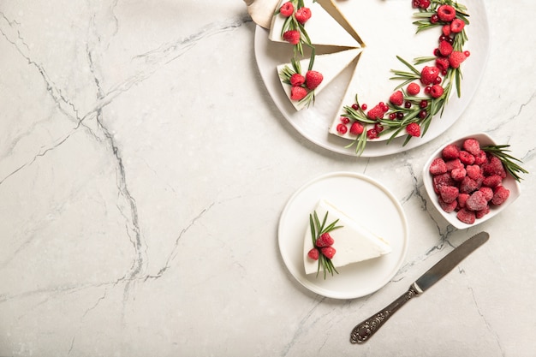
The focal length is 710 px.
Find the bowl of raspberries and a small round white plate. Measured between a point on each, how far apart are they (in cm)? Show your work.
Bowl of raspberries: at (470, 180), depth ≈ 83.4 cm
Small round white plate: at (355, 205), depth ≈ 88.0 cm
Offset across the image ≈ 13.3 cm
Depth offset = 88.0 − 83.4 = 4.6 cm
Total distance = √(offset across the image² + depth offset²) = √(13.3² + 4.6²) = 14.1 cm
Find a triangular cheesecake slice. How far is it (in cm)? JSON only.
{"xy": [345, 240], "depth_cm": 85.1}
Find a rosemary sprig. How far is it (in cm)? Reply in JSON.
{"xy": [316, 235], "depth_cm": 86.0}
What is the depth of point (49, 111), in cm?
90.3
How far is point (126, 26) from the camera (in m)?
0.889
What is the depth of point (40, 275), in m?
0.911
